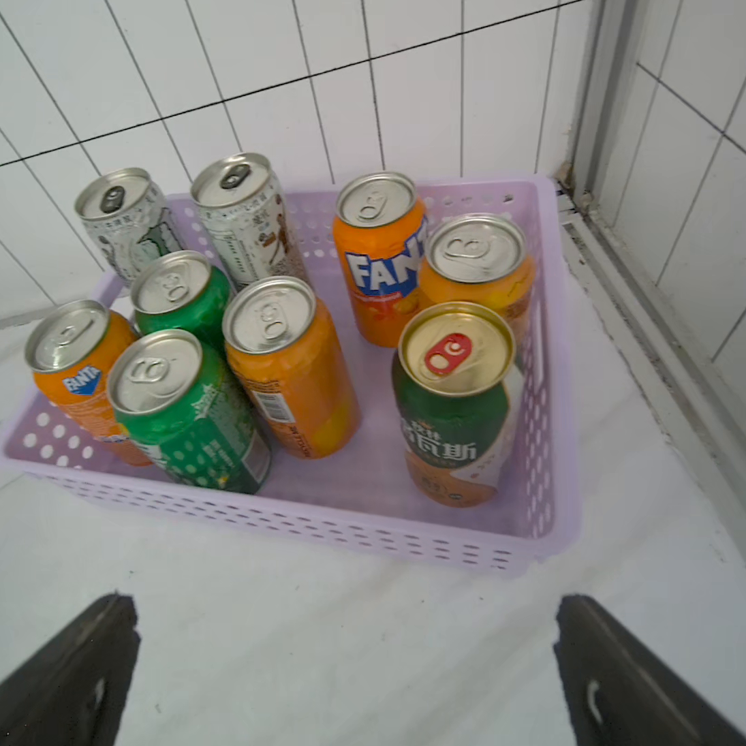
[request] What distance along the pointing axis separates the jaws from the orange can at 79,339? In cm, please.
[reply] Roughly 19.7 centimeters
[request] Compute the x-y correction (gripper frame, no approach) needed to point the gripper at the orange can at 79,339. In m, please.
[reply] 0.169 meters to the left, then 0.030 meters down
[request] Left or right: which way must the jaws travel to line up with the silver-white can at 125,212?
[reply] Left
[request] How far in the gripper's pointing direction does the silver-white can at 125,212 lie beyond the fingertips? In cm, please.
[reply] Roughly 25.8 centimeters
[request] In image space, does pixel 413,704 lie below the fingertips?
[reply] Yes
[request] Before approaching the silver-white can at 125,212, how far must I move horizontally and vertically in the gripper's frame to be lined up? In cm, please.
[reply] 15.5 centimeters to the left, then 3.1 centimeters up
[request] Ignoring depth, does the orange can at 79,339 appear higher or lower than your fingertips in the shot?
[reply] Higher
